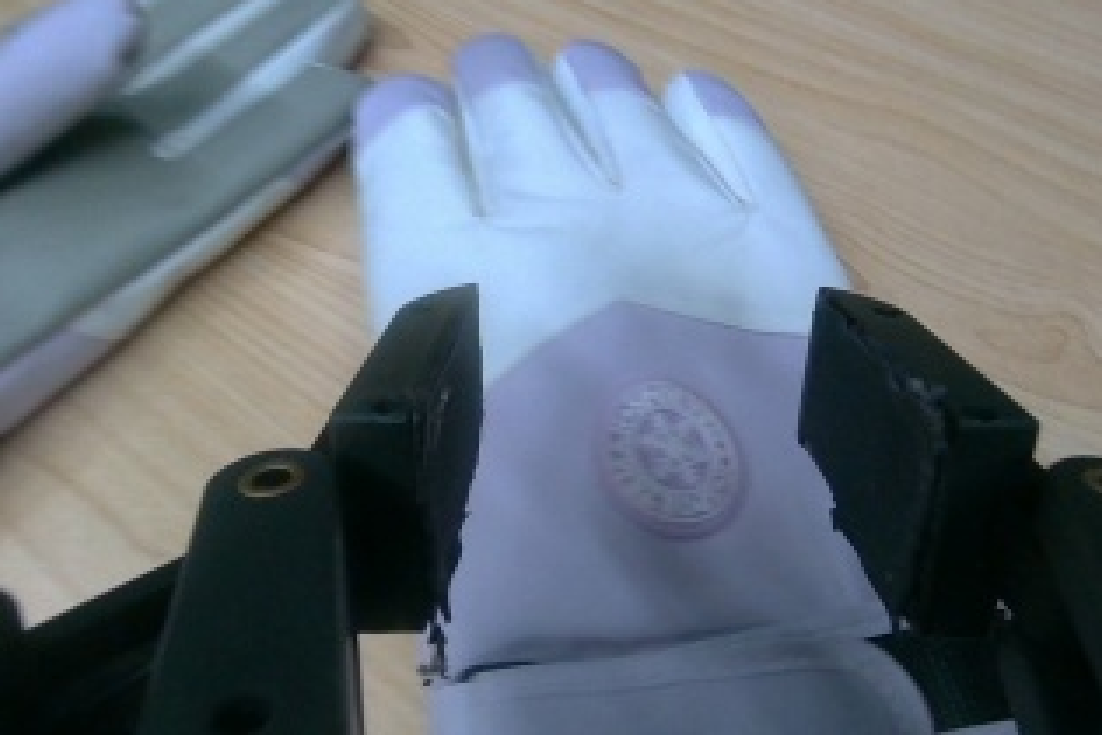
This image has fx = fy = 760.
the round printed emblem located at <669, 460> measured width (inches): 1.0
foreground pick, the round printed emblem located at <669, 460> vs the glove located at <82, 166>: round printed emblem
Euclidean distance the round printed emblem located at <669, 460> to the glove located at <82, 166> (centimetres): 16.7
